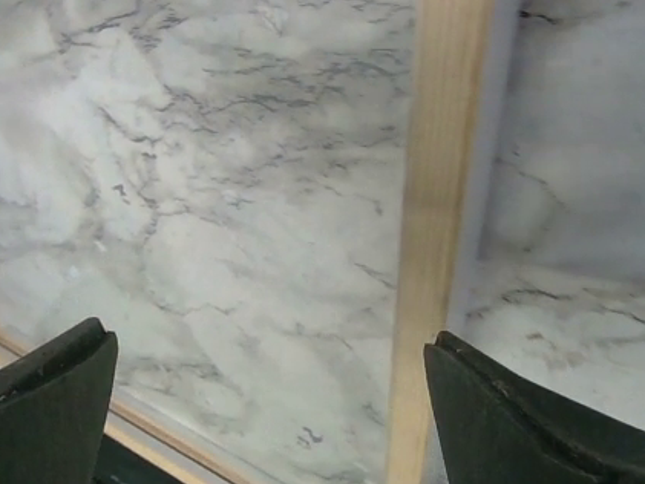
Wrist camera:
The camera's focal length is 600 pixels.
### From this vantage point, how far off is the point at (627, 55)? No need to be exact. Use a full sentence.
From the viewpoint of this photo, the point at (627, 55) is 5 inches away.

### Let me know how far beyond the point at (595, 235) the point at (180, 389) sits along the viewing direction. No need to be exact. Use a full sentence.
From the viewpoint, the point at (180, 389) is farther than the point at (595, 235) by approximately 7 inches.

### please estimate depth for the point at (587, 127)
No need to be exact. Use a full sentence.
The point at (587, 127) sits 5 inches from the camera.

